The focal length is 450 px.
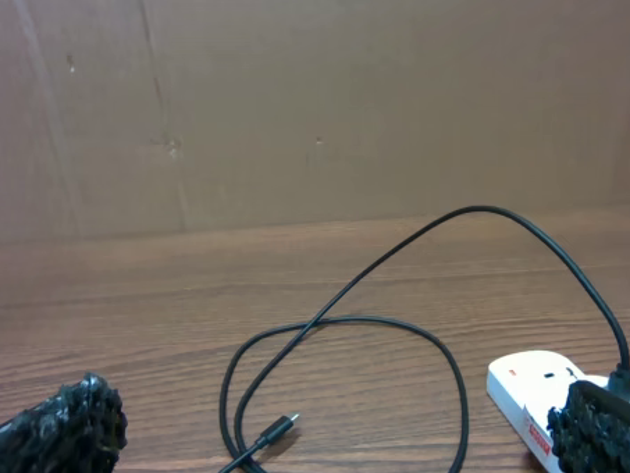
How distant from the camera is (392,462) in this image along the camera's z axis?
0.945 ft

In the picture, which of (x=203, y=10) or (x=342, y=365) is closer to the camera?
(x=342, y=365)

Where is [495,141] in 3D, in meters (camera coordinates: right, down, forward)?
(0.246, -0.129, 0.596)

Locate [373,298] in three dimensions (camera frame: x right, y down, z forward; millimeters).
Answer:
(61, 64, 462)

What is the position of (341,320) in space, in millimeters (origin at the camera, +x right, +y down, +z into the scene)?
(26, 80, 430)

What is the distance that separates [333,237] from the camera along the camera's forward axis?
1.964ft

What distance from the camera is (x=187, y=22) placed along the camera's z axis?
1.784 feet

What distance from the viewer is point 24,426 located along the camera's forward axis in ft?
0.24

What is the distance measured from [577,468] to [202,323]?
1.297 feet

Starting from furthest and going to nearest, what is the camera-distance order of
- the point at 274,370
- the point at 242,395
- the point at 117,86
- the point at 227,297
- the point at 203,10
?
the point at 117,86, the point at 203,10, the point at 227,297, the point at 274,370, the point at 242,395

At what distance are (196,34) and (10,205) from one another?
1.138ft

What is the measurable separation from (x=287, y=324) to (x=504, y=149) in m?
0.39

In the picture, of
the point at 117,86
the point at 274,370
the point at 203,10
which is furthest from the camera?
the point at 117,86

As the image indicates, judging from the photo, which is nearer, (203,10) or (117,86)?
(203,10)

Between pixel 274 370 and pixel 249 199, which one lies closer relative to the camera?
pixel 274 370

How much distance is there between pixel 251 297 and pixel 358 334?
130mm

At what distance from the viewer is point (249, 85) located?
571 millimetres

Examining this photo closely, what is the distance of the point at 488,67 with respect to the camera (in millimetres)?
558

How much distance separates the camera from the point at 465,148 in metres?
0.60

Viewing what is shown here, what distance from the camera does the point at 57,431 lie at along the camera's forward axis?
76 millimetres

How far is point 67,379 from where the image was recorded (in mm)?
389

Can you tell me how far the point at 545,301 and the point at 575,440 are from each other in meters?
0.39

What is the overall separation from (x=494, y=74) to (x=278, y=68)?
27.4cm
